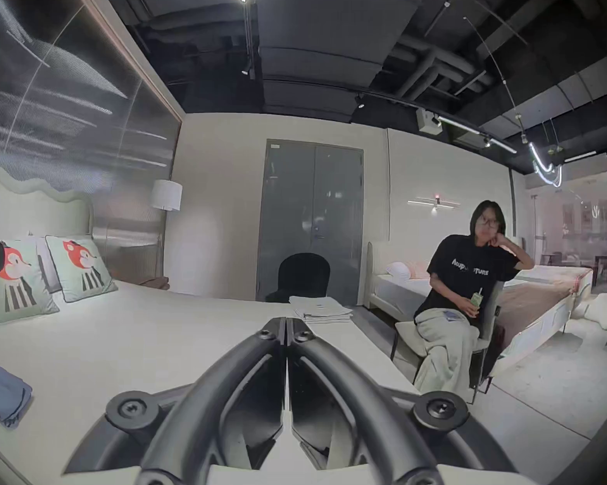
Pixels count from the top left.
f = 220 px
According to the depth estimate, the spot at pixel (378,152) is 309 centimetres from the camera.
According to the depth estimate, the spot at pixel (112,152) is 141 centimetres from the camera.
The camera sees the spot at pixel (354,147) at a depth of 304 centimetres.
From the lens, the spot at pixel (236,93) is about 280 centimetres away.
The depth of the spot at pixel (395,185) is 311 centimetres.
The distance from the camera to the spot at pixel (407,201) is 313 centimetres.
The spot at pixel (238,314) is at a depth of 108 centimetres.
